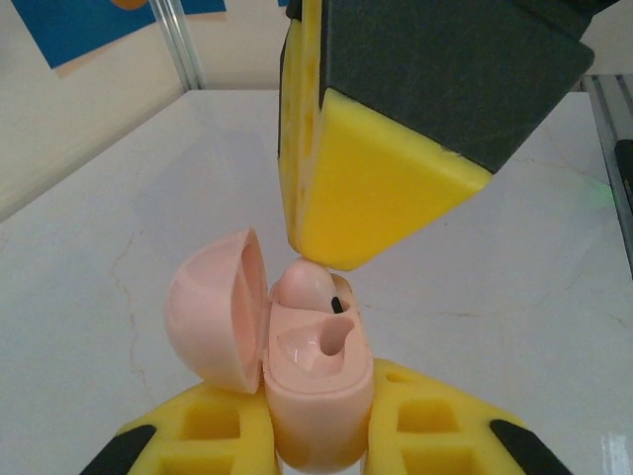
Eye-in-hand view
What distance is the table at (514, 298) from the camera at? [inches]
Roughly 12.1 inches.

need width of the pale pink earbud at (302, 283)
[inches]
Roughly 0.5 inches.

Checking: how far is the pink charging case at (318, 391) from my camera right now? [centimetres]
Roughly 6.5 centimetres.

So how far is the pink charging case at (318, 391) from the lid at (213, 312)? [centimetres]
Roughly 2.2 centimetres.

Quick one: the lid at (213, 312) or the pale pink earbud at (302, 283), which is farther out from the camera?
The pale pink earbud.

